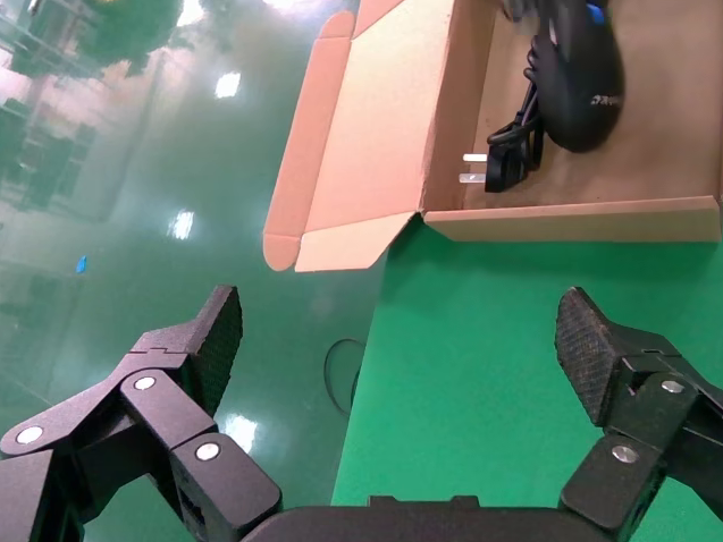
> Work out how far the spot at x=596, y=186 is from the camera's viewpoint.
33.0 centimetres
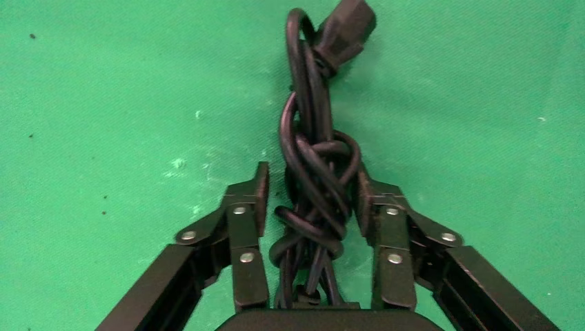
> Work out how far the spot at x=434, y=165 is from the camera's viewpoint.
17.3 centimetres
